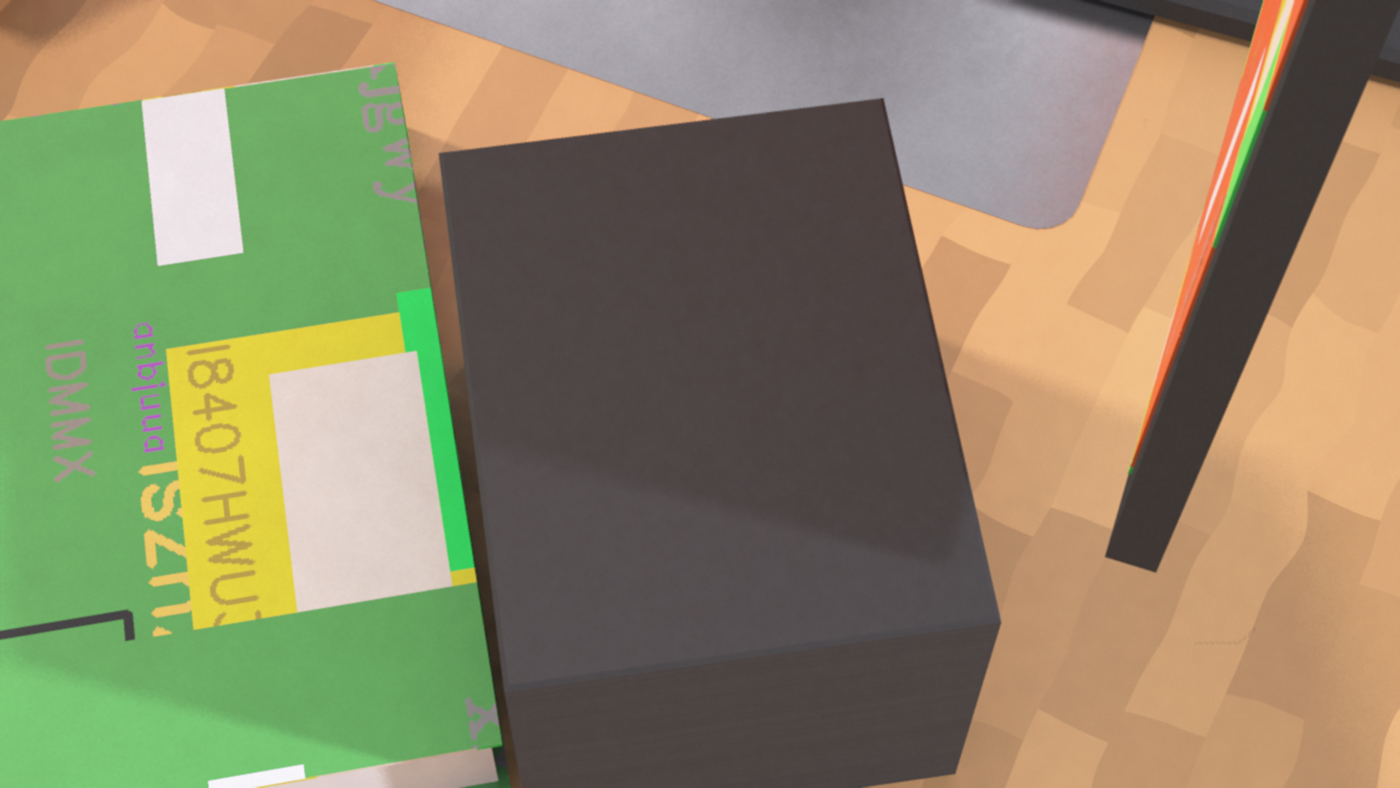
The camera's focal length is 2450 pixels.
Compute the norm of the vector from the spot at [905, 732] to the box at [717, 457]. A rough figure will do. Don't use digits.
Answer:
Sixty-five millimetres.
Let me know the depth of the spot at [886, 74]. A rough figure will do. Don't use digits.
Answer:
Five hundred twenty-one millimetres.
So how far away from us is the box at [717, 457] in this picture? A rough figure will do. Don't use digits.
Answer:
Three hundred ninety-five millimetres.
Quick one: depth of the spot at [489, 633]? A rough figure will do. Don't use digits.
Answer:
Four hundred sixty-two millimetres.
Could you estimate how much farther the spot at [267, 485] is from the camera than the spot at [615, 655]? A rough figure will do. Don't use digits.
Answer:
Sixty-nine millimetres.
